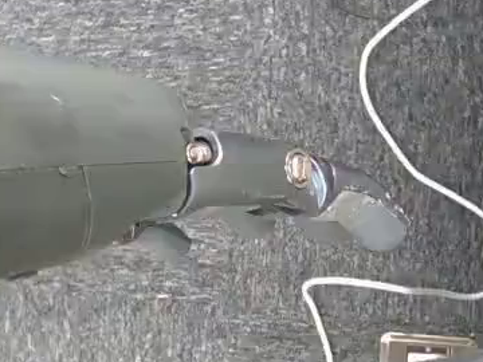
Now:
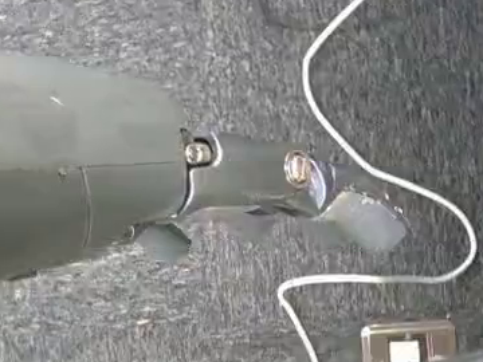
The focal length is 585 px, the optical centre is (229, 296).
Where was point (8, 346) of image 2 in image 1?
[27, 301]
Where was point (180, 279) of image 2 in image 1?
[206, 258]
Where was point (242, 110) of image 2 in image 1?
[292, 94]
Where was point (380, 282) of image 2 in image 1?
[407, 292]
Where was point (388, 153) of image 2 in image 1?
[436, 159]
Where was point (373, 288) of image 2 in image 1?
[399, 296]
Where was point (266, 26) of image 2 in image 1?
[329, 9]
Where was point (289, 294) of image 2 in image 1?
[313, 290]
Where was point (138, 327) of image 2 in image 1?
[158, 301]
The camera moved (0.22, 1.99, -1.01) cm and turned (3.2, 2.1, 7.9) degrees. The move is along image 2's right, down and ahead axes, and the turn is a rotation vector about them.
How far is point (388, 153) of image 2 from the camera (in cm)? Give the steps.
Same point in image 1: (436, 159)
Lens distortion: small
Corrected for the turn = (436, 159) rotated by (-3.2, -2.1, -7.9) degrees = (392, 169)
Shift in y = 169 - 153 = 16 px
Pixels from centre = 169 - 296 = -127 px
Depth = (focal length * move down - pixels from centre * move ahead) / shift = (585 * 1.99 - (-127) * (-1.01)) / 16 = (1164.15 - 128.27) / 16 = 1035.88 / 16 = 64.7 cm
